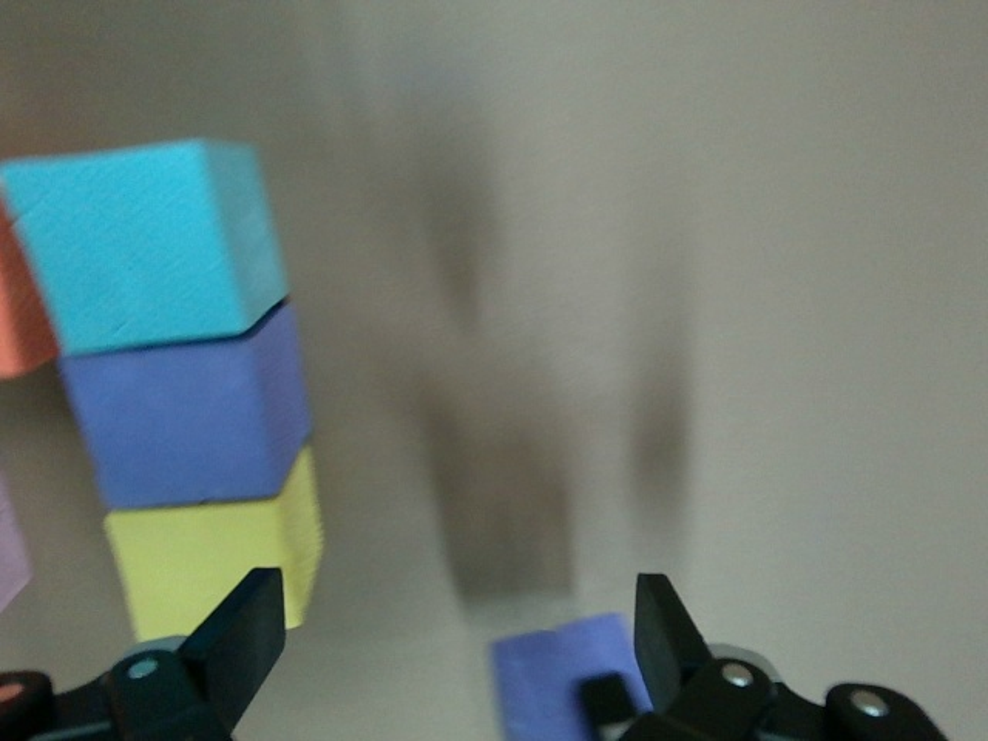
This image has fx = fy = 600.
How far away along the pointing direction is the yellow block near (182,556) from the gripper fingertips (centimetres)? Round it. 6 centimetres
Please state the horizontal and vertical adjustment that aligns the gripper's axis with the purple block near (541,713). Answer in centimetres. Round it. right 3 centimetres, down 8 centimetres
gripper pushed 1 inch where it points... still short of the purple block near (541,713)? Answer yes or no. yes
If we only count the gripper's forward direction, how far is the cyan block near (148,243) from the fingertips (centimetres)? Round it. 3 centimetres
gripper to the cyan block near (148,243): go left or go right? left
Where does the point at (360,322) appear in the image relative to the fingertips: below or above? above
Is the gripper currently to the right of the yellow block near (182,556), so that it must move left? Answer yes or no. yes
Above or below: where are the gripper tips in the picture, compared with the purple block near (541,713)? above
